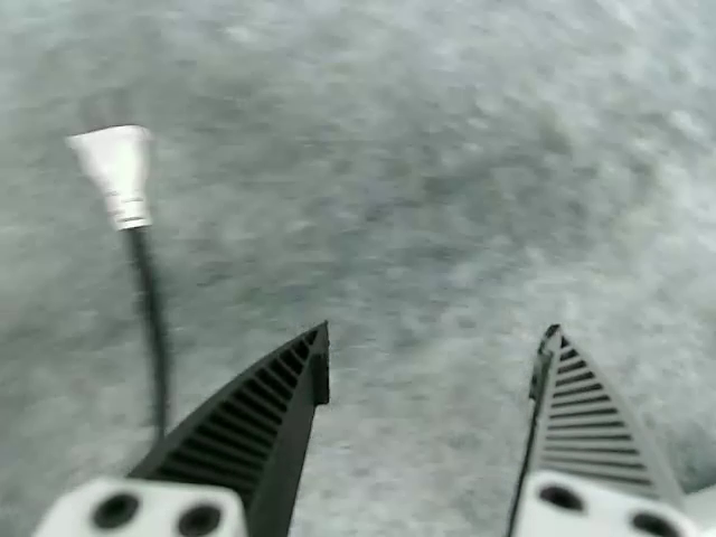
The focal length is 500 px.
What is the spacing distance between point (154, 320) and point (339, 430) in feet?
0.280

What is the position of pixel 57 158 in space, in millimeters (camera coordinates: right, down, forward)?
(-123, -45, 208)

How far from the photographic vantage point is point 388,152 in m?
0.191

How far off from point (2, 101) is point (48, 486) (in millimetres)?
162

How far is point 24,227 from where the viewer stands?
0.691 feet

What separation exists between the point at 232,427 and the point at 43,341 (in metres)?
0.156

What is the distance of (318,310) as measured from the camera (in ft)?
0.637

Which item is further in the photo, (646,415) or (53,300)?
(53,300)

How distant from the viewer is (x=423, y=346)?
0.189 m

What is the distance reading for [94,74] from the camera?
205mm

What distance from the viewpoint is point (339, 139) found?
0.634ft

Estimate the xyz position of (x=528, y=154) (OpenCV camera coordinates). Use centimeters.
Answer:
(6.2, -4.1, 18.4)

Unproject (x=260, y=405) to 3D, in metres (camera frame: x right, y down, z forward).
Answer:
(-0.020, 0.028, 0.103)

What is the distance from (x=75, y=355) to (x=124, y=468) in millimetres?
50

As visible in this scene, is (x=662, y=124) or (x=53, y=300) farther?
(x=53, y=300)

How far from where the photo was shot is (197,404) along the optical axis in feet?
0.662

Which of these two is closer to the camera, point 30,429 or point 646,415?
point 646,415

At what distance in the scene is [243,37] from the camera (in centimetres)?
19.7

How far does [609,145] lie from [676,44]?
4.2 centimetres

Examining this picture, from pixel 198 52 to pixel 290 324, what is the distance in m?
0.113

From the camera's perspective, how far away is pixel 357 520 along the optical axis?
0.641 feet
